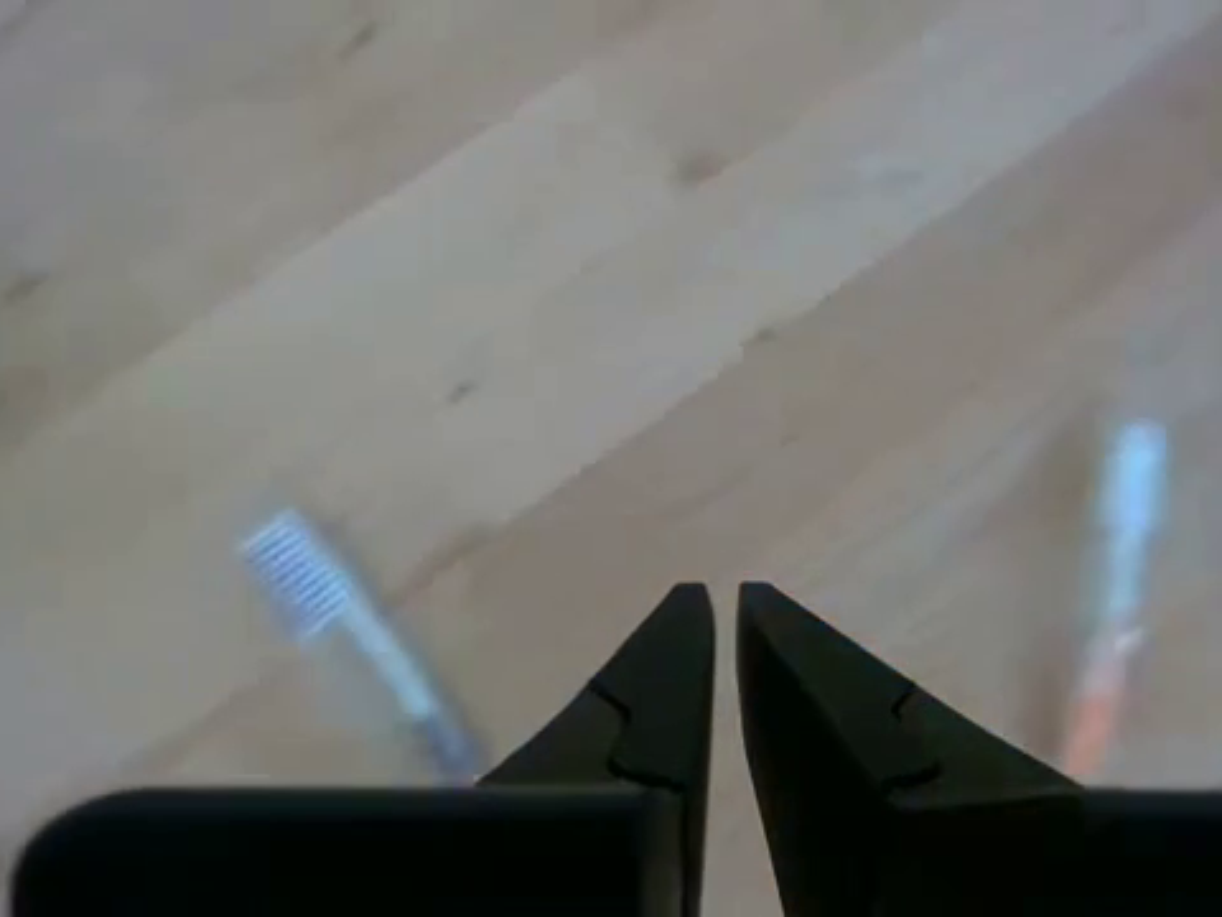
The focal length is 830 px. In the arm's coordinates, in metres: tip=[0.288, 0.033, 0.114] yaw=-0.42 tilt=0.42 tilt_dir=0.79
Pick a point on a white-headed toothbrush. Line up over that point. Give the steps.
White-headed toothbrush: at (311, 574)
Where the gripper would land: (614, 554)
Error right in the image ≈ -0.081 m
Error up in the image ≈ -0.005 m
Image right, in the arm's axes = (cos(yaw), sin(yaw)) = (cos(-0.42), sin(-0.42)) = (0.913, -0.408)
Image up, in the arm's axes = (-sin(yaw), cos(yaw)) = (0.408, 0.913)
Move = error right · image right + error up · image up = -0.081 · (0.913, -0.408) + (-0.005) · (0.408, 0.913) = (-0.076, 0.028) m
Goal = tip + move = (0.288, 0.033) + (-0.076, 0.028) = (0.212, 0.061) m
Length of the move = √((-0.076)² + 0.028²) = 0.081 m
Already lined up (within 0.02 m)? 0.081 ≥ 0.02, so no
